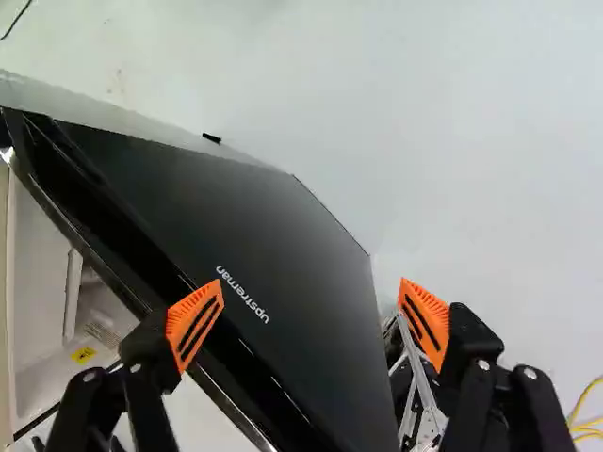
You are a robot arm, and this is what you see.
Input: Work out whether the point at (533, 251) or the point at (119, 29) is the more distant one. Answer in a sentence.
Output: Seen from the camera, of the point at (533, 251) and the point at (119, 29) the further one is the point at (119, 29).
Input: Need depth of the point at (390, 139) from the camera. Answer in a sentence.
Output: Measured from the camera, the point at (390, 139) is 83.8 cm away.
Input: Quick one: depth of the point at (382, 276)? Answer in a sentence.
Output: The camera depth at the point at (382, 276) is 92.4 cm.
Input: what depth is the point at (372, 20) at
Answer in a sentence.
Output: In this image, the depth of the point at (372, 20) is roughly 78.2 cm.
Input: The point at (313, 31) — depth? Answer in a sentence.
Output: Looking through the camera, the point at (313, 31) is about 82.8 cm away.
Input: I'd like the distance from the camera to the point at (457, 234). Answer in a sentence.
Output: The distance from the camera to the point at (457, 234) is 83.9 cm.
Input: Measure how far the point at (533, 251) and the point at (457, 234) are from each other. Answer in a sentence.
Output: The segment joining the point at (533, 251) and the point at (457, 234) has a length of 26.6 cm.
